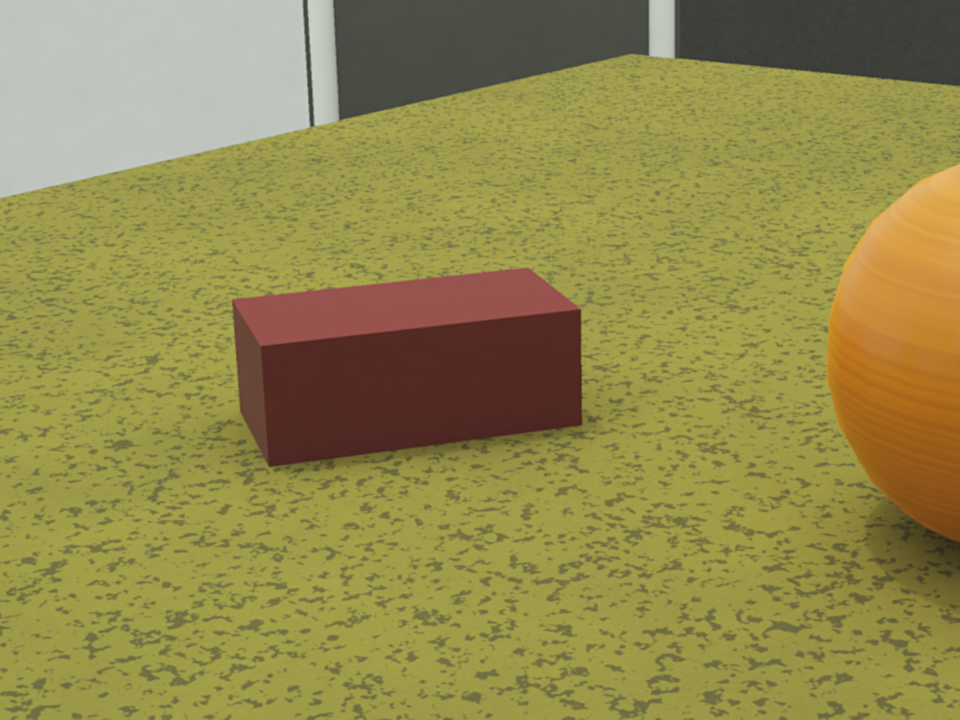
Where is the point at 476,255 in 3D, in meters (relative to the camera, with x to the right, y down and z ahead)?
(-0.001, -0.028, 0.486)

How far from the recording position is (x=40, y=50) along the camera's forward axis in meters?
3.498

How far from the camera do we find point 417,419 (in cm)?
34.8

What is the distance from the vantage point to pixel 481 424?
353mm

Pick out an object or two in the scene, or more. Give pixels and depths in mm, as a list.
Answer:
- block (406, 364): 344 mm

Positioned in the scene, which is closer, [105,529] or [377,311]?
[105,529]

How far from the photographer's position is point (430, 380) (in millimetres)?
347

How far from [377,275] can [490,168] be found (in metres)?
0.130

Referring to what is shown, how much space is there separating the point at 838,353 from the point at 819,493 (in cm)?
4.3

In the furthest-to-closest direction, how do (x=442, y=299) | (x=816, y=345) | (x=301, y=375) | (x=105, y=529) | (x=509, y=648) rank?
(x=816, y=345), (x=442, y=299), (x=301, y=375), (x=105, y=529), (x=509, y=648)

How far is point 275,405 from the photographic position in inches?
13.35

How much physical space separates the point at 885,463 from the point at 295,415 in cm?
11.5

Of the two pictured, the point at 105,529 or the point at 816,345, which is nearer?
the point at 105,529

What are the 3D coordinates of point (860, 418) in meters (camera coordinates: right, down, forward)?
(0.060, 0.009, 0.284)

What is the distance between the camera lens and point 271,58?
350.8 cm

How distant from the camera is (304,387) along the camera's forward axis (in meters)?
0.340

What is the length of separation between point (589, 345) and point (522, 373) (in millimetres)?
59

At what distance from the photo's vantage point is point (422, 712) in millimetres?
252
